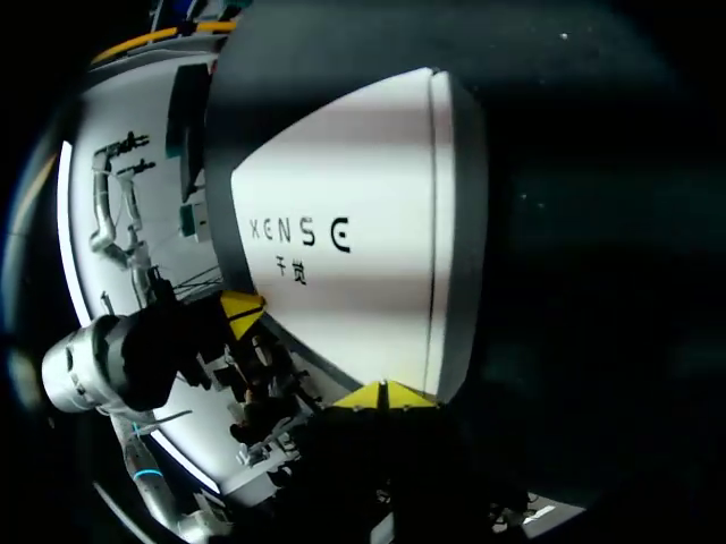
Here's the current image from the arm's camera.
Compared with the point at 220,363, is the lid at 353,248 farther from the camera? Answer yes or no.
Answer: no
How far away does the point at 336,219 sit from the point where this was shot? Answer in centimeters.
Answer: It's 9.4 cm away.
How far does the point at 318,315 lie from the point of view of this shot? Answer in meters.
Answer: About 0.136 m.
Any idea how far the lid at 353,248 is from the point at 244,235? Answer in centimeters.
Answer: Approximately 14.0 cm.
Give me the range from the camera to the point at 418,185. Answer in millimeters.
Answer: It's about 66 mm away.
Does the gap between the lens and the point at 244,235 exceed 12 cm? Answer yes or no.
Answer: yes
